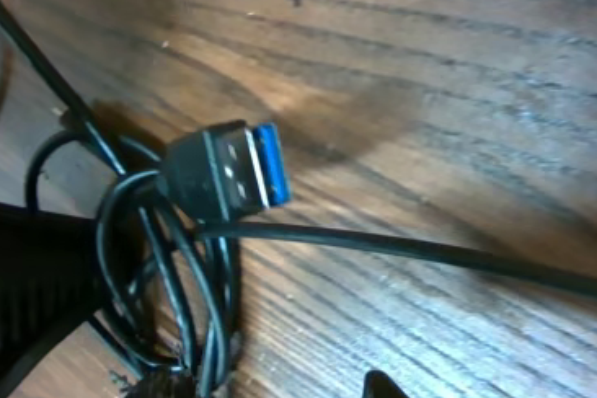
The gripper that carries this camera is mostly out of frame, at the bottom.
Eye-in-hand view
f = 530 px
Determine the axial distance between the fingertips and the plug. Give it in mm. Return JSON.
Answer:
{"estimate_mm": 23}
Work out how far left or right the plug is from the claw. Give it in mm. Return JSON. Count left as positive.
Answer:
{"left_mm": 11}
What vertical correction in the tool frame aligns the tool tip with the plug? Give it in mm. Return JSON. Use signs: + is up.
Answer:
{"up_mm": 33}
